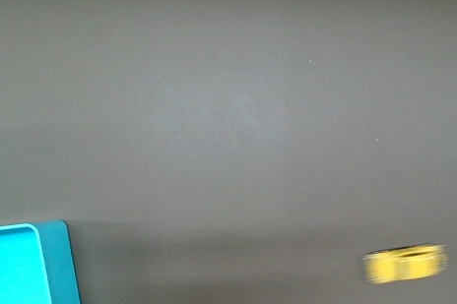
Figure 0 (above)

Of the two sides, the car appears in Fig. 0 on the right.
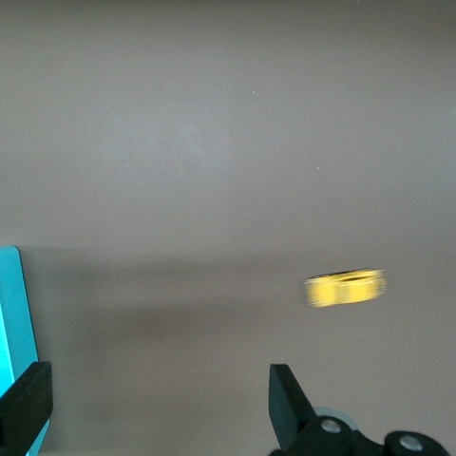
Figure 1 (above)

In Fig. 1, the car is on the right.
